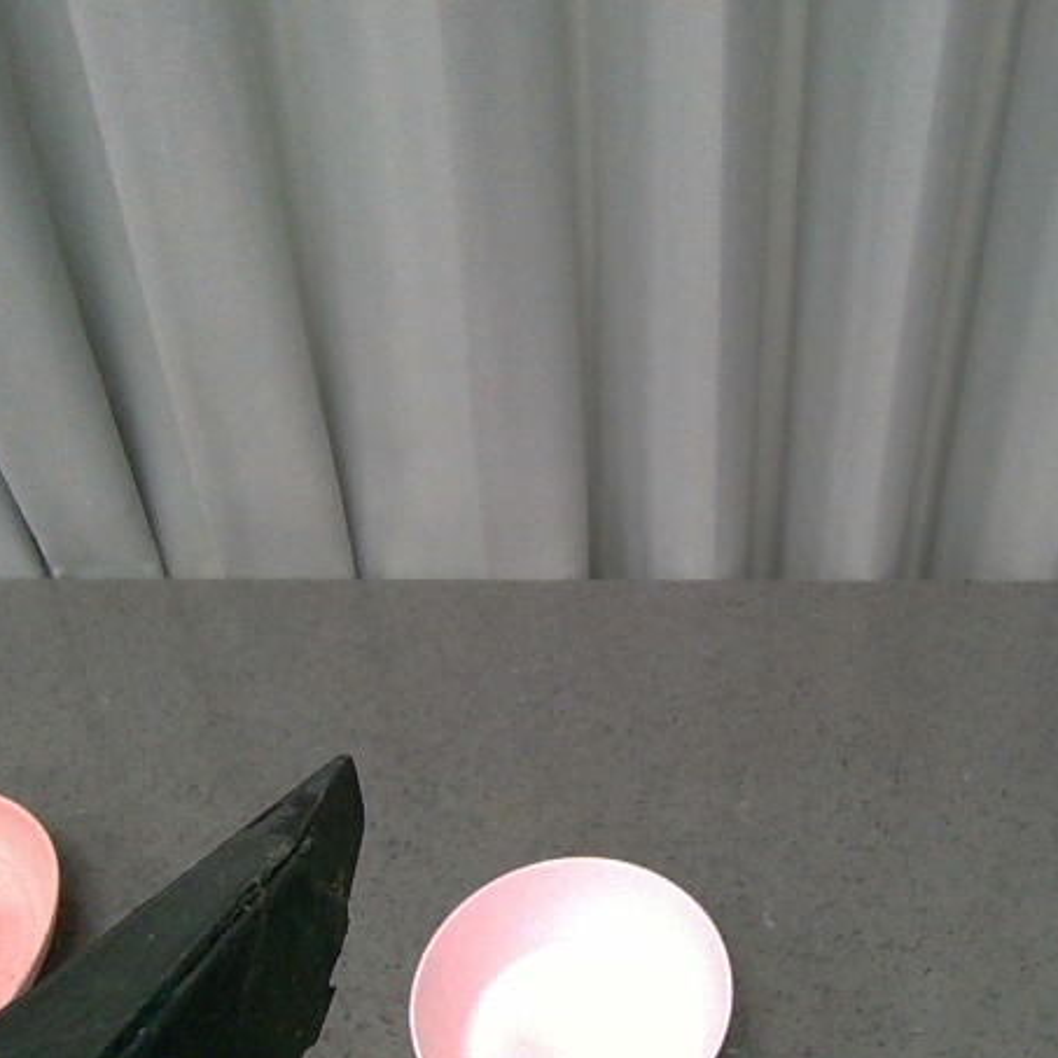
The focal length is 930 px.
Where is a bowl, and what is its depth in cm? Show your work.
Pixel: (573, 989)
Endpoints: (412, 989), (734, 989)
Size in the image = 734 − 412 = 322 px
Real size ≈ 12.5 cm
Depth = focal length × real size ÷ size in the image = 930 × 12.5 ÷ 322 = 36.1 cm
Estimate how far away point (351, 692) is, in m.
0.573
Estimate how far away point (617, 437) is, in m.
0.661
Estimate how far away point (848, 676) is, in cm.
58.4
